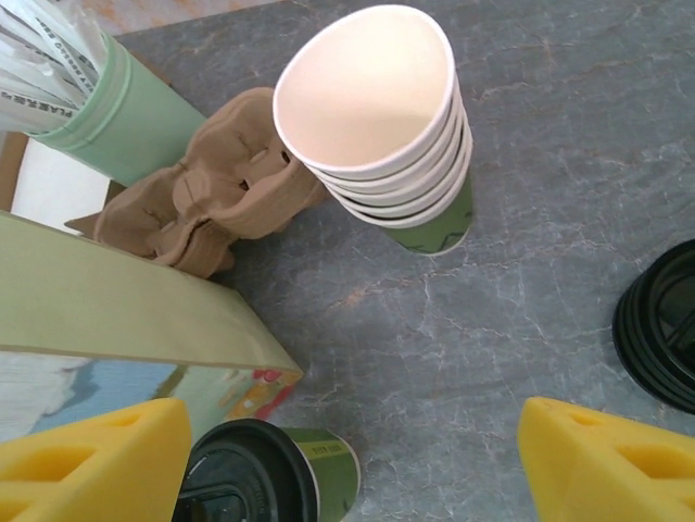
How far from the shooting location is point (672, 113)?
0.304 m

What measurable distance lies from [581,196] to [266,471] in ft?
0.917

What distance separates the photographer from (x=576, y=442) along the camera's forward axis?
7.2 cm

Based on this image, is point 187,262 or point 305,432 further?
point 187,262

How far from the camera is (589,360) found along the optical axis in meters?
0.279

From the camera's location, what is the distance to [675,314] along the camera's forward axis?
0.762 ft

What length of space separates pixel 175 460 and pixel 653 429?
0.300ft

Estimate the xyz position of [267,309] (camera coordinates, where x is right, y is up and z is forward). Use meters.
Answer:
(-0.076, -0.047, 0.385)

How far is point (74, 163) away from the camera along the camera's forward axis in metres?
0.499

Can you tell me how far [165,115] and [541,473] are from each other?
15.30 inches

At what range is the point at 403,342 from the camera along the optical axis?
1.082 feet

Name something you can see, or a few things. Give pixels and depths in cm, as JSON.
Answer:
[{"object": "coffee", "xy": [263, 479], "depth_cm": 21.0}]

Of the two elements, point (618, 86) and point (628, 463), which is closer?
point (628, 463)

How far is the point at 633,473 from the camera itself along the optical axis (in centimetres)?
6.1

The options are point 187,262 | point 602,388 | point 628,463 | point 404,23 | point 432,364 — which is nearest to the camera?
point 628,463

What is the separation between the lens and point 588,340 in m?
0.283

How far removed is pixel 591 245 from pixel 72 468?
318mm

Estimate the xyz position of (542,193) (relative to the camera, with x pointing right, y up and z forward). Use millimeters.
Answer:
(145, 49, 323)
